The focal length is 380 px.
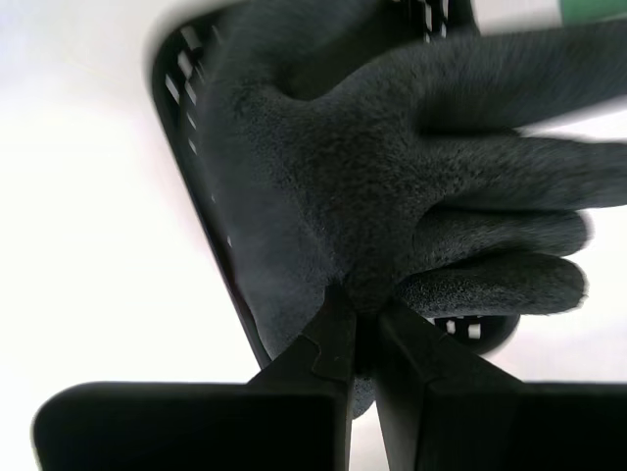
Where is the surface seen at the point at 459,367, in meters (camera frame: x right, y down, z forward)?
(0.023, 0.021, 0.060)

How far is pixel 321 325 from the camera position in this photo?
7.6 centimetres

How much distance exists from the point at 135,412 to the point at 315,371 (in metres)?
0.030

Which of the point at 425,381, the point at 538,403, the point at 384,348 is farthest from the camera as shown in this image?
the point at 384,348

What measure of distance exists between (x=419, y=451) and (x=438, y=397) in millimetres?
14

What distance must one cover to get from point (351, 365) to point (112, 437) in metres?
0.037

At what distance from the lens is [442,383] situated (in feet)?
0.183

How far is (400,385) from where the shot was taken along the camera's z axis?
0.069m

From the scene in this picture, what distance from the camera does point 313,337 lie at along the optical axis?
71mm

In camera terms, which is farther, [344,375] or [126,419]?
[344,375]

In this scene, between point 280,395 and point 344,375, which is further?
point 344,375

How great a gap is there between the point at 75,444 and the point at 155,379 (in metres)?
0.223

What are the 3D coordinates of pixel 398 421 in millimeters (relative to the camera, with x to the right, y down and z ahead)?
(15, 34, 70)

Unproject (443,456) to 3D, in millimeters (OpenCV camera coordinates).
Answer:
(17, 30, 51)

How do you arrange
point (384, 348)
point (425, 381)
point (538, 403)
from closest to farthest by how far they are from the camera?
point (538, 403) → point (425, 381) → point (384, 348)

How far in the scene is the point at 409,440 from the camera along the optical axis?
65 millimetres

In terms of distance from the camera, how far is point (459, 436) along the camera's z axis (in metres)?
0.046

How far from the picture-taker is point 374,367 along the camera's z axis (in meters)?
0.087

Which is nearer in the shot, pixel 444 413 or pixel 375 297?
pixel 444 413

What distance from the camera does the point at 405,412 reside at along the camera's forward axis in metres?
0.066

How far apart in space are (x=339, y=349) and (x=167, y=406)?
3.7cm

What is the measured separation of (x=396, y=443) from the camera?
2.85 inches
